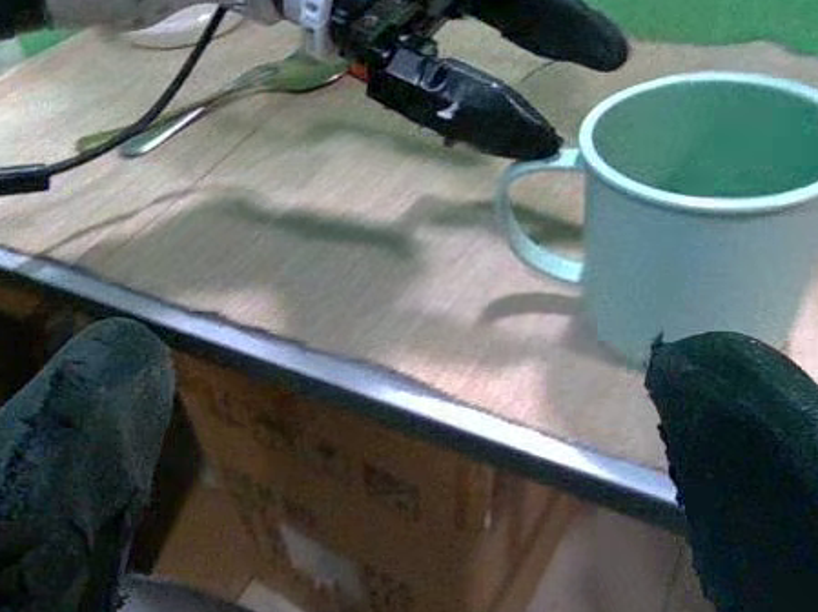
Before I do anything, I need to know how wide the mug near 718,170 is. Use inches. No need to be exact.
Looks like 4 in.

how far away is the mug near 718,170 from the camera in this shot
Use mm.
Roughly 277 mm from the viewpoint.

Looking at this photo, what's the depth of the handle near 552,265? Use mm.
314 mm, roughly.

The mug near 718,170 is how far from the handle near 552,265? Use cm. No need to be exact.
The distance is about 7 cm.

